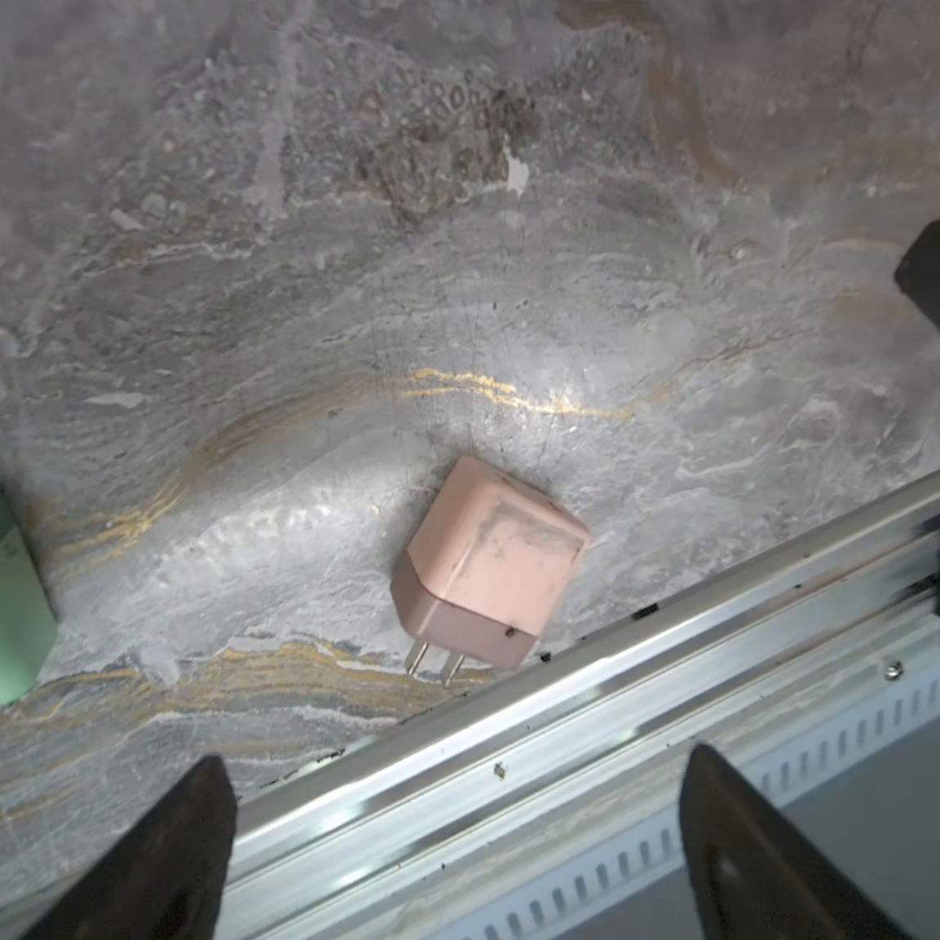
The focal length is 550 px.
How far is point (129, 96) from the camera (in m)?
0.11
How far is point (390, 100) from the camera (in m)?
0.12
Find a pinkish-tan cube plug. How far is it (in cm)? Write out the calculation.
Location: (489, 561)
Edges: (443, 648), (529, 488)
Span in pixels = √((529 - 443)² + (648 - 488)²) = 182 px
Real span ≈ 4.7 cm
Depth = focal length · real span / span in pixels = 550 · 4.7 / 182 = 14.2 cm
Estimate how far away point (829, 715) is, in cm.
25.2
